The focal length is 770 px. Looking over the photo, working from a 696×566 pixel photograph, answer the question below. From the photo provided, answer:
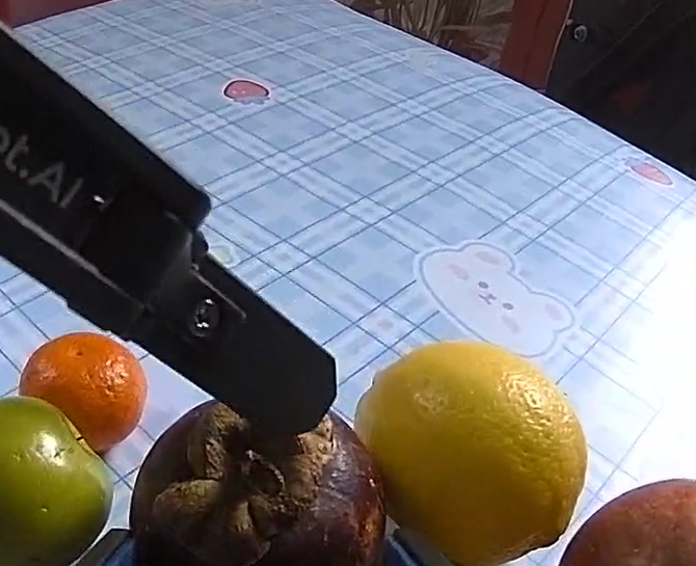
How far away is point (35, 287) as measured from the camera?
274 millimetres

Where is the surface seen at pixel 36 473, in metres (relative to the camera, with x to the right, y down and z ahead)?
(-0.069, 0.042, 0.160)

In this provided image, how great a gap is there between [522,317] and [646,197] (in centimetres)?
14.1

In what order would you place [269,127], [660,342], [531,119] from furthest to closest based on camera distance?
[531,119]
[269,127]
[660,342]

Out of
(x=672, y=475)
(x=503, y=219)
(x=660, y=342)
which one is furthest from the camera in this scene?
(x=503, y=219)

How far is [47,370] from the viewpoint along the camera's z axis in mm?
204

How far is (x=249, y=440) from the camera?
149mm

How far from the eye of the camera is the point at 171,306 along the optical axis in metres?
0.100

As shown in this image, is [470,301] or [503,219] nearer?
[470,301]

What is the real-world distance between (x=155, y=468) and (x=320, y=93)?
31.2cm

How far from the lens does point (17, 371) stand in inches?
9.47

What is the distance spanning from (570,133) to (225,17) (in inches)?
9.55

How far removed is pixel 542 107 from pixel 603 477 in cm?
28.0

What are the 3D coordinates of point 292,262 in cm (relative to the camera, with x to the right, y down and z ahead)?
(-2.1, -0.8, 30.2)

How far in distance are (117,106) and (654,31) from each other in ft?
3.140

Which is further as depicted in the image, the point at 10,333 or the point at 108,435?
the point at 10,333

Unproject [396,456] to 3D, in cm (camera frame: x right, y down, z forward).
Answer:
(1.2, 4.3, 19.0)

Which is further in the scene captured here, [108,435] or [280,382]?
[108,435]

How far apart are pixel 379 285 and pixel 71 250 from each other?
0.723 ft

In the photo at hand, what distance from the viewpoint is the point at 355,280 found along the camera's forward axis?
0.298 meters

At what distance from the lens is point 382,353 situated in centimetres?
26.9

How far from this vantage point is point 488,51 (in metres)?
1.139

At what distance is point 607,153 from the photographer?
420 millimetres
